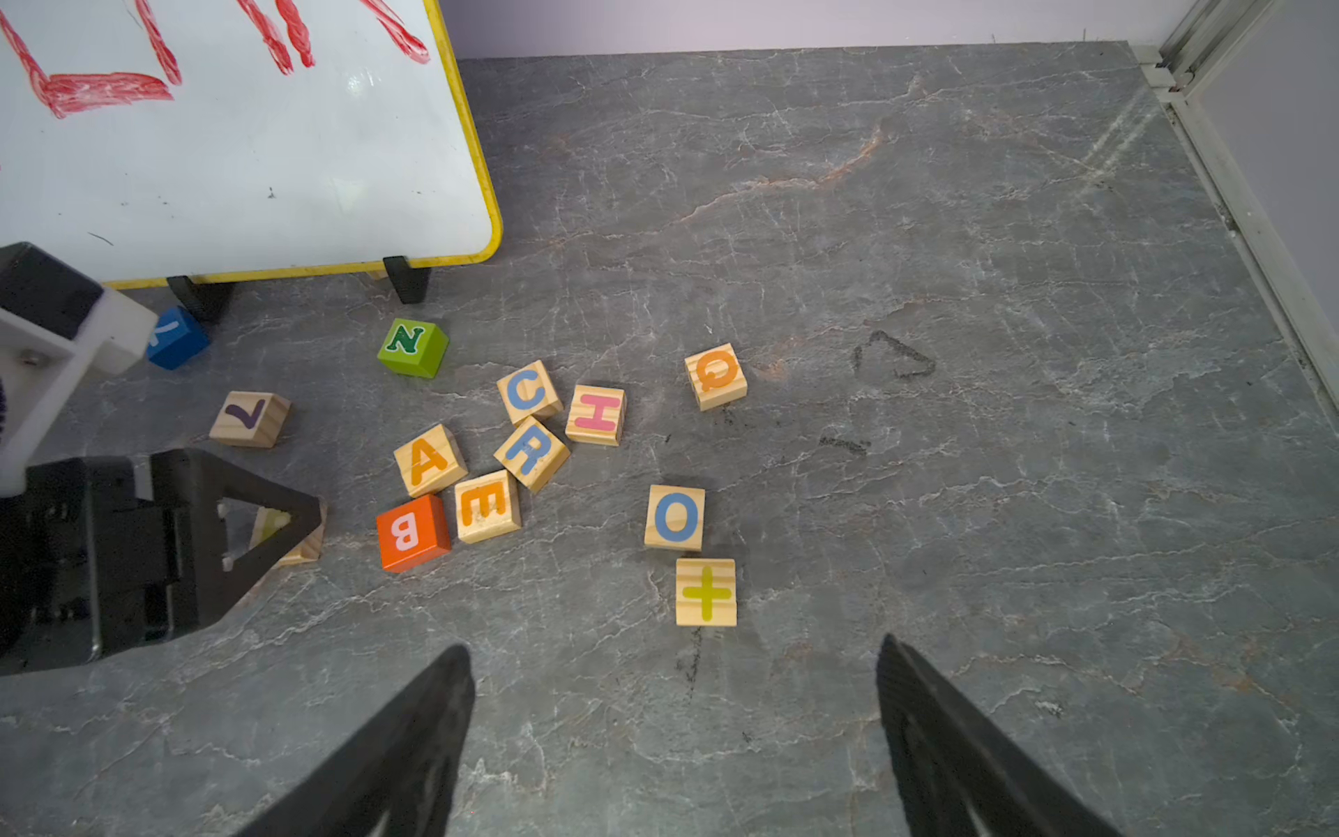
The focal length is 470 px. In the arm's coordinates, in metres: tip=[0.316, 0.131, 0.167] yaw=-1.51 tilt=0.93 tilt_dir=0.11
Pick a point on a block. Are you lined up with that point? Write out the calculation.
Block: pixel (430, 460)
Going straight down, the gripper lands at: (696, 667)
Gap right in the picture: about -0.150 m
Gap up in the picture: about 0.099 m
Picture right, in the arm's axes = (cos(yaw), sin(yaw)) = (cos(-1.51), sin(-1.51)) = (0.061, -0.998)
Picture up, in the arm's axes = (-sin(yaw), cos(yaw)) = (0.998, 0.061)
Move = gap right * picture right + gap up * picture up = -0.150 * (0.061, -0.998) + 0.099 * (0.998, 0.061) = (0.090, 0.156) m
New position = tip + move = (0.316, 0.131) + (0.090, 0.156) = (0.406, 0.287) m
Distance to move = sqrt(0.090^2 + 0.156^2) = 0.180 m
Lined up (within 0.02 m)? 0.180 >= 0.02, so no
